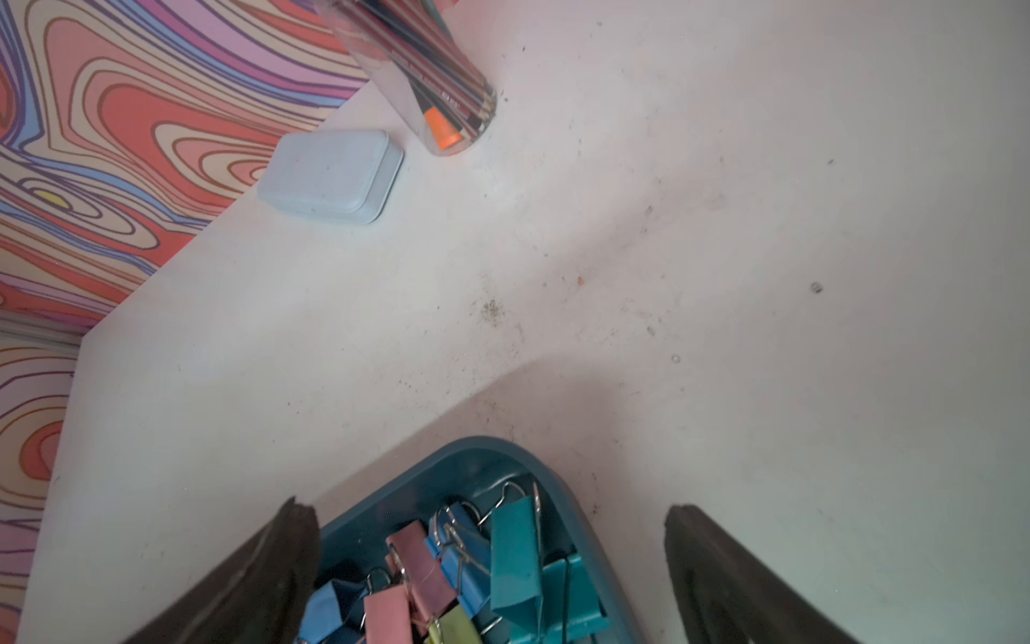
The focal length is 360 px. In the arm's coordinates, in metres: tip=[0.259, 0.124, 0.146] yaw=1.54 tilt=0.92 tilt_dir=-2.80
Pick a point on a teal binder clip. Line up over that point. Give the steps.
Teal binder clip: at (516, 586)
Going straight down, the gripper lands at: (601, 499)
Offset right in the image ≈ -0.034 m
Offset up in the image ≈ -0.034 m
Image right, in the arm's axes = (cos(yaw), sin(yaw)) = (cos(1.54), sin(1.54)) = (0.031, 1.000)
Image up, in the arm's axes = (-sin(yaw), cos(yaw)) = (-1.000, 0.031)
Move = offset right * image right + offset up * image up = -0.034 * (0.031, 1.000) + (-0.034) * (-1.000, 0.031) = (0.033, -0.035) m
Target = tip + move = (0.259, 0.124) + (0.033, -0.035) = (0.292, 0.089) m
Length of the move = sqrt(0.033^2 + (-0.035)^2) = 0.048 m
Lined up to begin with (within 0.02 m)? 0.048 >= 0.02, so no
